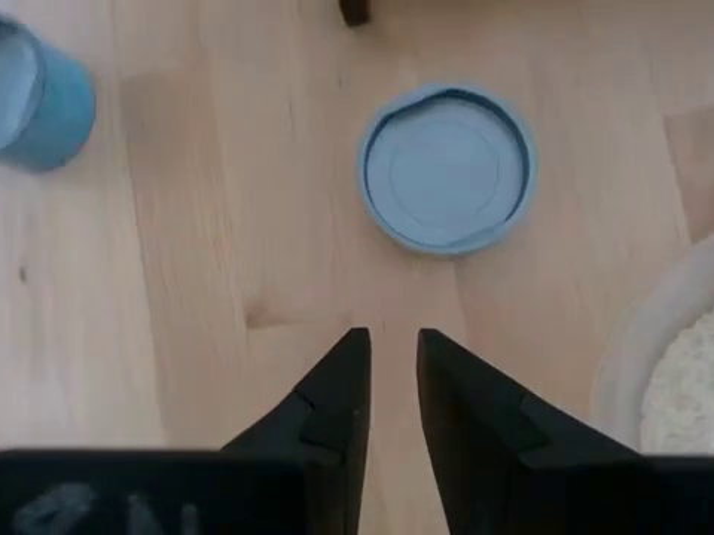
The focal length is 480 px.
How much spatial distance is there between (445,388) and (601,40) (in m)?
0.186

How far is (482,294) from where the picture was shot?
0.650 feet

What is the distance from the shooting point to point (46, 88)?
7.95 inches

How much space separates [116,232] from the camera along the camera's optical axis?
0.731 feet

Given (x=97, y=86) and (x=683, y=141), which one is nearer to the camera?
(x=683, y=141)

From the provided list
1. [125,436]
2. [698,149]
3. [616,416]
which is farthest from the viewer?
[125,436]

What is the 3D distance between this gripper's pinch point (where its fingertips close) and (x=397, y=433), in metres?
0.103

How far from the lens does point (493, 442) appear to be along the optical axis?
0.202 ft

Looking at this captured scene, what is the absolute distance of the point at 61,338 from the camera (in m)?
0.223

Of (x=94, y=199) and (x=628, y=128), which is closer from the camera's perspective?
(x=628, y=128)

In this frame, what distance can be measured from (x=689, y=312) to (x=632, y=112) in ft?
0.275

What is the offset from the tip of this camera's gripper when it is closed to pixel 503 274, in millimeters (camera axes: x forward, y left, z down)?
(88, -51, -16)

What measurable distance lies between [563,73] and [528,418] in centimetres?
18.1

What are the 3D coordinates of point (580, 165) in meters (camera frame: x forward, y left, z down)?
(0.196, -0.092, -0.042)

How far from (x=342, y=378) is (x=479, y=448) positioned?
2.2cm

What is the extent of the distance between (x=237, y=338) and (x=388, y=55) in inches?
5.58

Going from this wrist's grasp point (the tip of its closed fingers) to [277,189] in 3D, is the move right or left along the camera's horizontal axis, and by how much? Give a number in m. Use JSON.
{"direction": "left", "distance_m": 0.045}

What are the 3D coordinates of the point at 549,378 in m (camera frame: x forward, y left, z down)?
(0.193, -0.078, 0.045)

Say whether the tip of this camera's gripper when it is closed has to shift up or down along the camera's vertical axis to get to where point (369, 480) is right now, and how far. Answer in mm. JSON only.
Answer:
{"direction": "down", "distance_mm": 71}

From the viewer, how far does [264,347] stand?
0.684 feet

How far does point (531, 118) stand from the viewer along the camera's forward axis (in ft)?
0.656

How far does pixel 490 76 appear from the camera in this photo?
203mm

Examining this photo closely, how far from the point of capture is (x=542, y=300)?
19.5 cm

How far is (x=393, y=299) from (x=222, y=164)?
99mm

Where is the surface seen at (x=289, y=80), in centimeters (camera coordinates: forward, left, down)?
(21.5, 3.1, -8.4)

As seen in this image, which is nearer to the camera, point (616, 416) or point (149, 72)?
point (616, 416)

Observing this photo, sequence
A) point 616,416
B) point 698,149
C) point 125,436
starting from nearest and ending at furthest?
point 616,416 → point 698,149 → point 125,436
